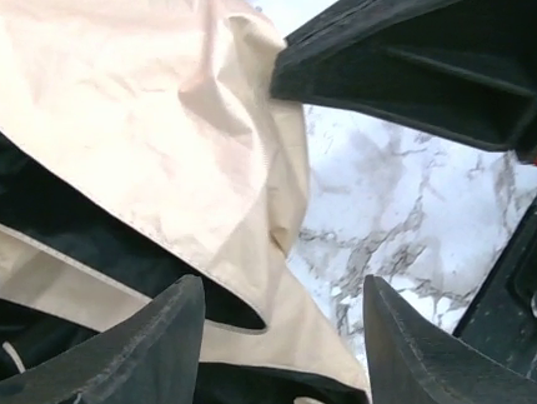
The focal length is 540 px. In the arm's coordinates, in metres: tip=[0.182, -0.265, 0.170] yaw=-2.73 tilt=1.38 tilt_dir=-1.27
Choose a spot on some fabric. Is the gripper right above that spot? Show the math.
Fabric: pixel (85, 74)
Spot straight below the gripper: (268, 296)
Gap right in the picture ~ -0.060 m
Gap up in the picture ~ 0.059 m
Picture right, in the arm's axes = (cos(yaw), sin(yaw)) = (cos(-2.73), sin(-2.73)) = (-0.916, -0.400)
Picture up, in the arm's axes = (-sin(yaw), cos(yaw)) = (0.400, -0.916)
Move = gap right * picture right + gap up * picture up = -0.060 * (-0.916, -0.400) + 0.059 * (0.400, -0.916) = (0.079, -0.030) m
Goal = tip + move = (0.182, -0.265) + (0.079, -0.030) = (0.261, -0.295) m
Distance to move = sqrt(0.079**2 + (-0.030)**2) = 0.085 m
Lined up (within 0.02 m)? 0.085 >= 0.02, so no
